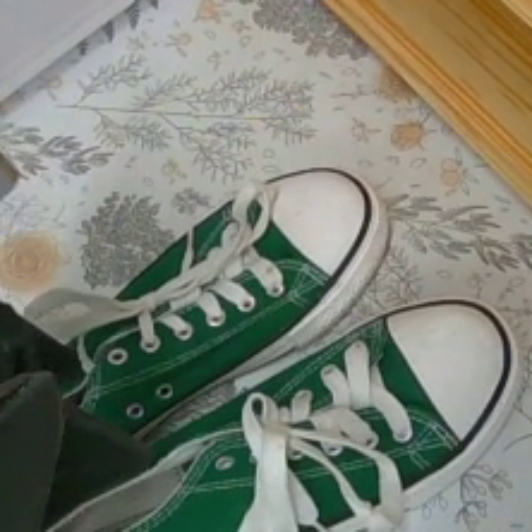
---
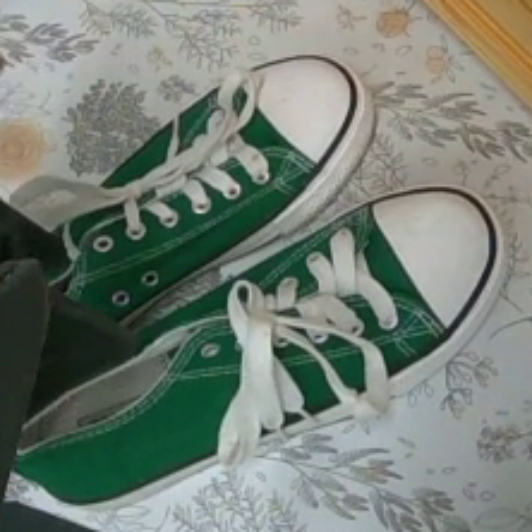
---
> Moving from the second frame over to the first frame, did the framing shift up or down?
Up.
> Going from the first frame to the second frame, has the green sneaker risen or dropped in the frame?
Risen.
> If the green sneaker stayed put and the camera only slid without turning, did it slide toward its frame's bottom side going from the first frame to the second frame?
Yes.
